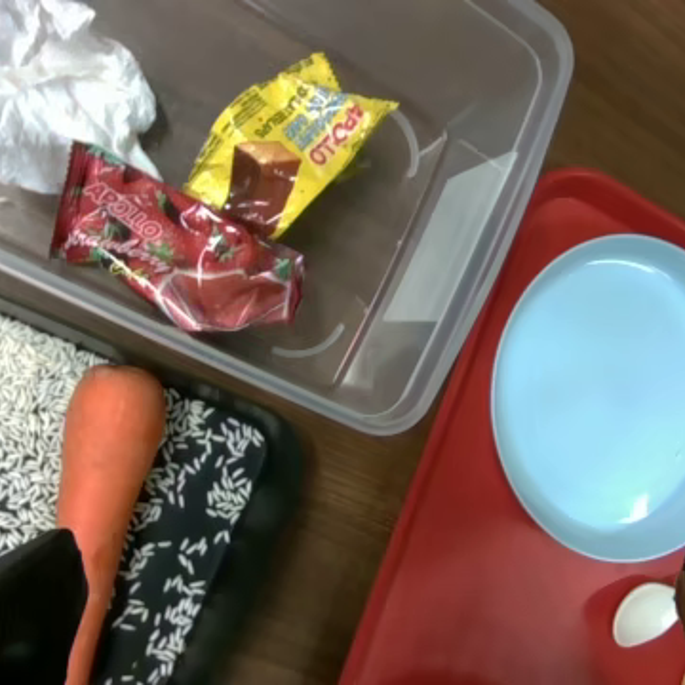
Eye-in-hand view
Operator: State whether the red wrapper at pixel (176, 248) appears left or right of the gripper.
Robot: Left.
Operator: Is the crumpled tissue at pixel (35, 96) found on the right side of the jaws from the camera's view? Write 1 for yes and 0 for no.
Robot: 0
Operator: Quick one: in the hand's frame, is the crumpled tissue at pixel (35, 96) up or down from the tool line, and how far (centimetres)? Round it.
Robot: Up 5 centimetres.
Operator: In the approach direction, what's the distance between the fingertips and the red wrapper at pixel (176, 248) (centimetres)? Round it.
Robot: 18 centimetres.
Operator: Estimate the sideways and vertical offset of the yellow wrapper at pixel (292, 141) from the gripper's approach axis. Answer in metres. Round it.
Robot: Left 0.04 metres, up 0.03 metres.
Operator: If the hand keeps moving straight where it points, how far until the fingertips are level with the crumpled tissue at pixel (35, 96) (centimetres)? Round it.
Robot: 19 centimetres.
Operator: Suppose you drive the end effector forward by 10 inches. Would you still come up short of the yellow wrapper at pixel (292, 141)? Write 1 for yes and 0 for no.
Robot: 0
